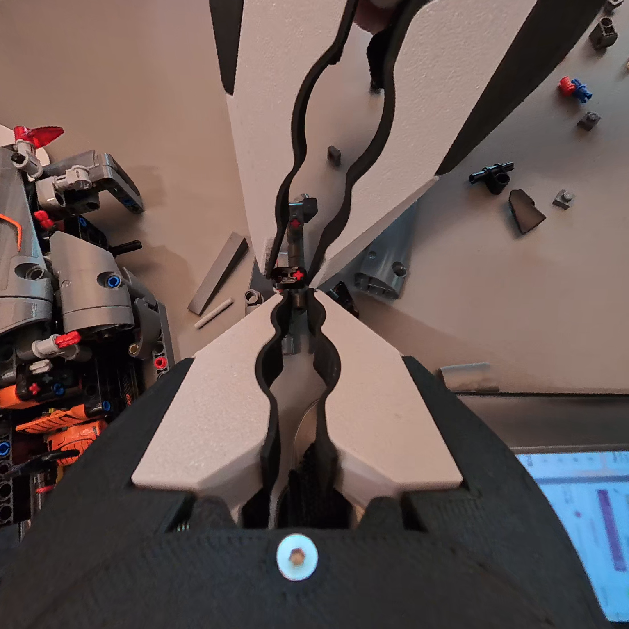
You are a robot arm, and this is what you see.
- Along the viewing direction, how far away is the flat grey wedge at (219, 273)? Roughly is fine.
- It's roughly 18 cm from the lens.
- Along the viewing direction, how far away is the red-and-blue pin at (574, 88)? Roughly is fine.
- It's roughly 20 cm from the lens.
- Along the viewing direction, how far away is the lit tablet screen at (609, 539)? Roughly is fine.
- It's roughly 13 cm from the lens.
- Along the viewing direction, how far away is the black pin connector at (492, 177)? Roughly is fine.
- It's roughly 19 cm from the lens.
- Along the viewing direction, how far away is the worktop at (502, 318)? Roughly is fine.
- It's roughly 17 cm from the lens.
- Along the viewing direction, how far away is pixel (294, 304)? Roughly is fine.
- It's roughly 14 cm from the lens.
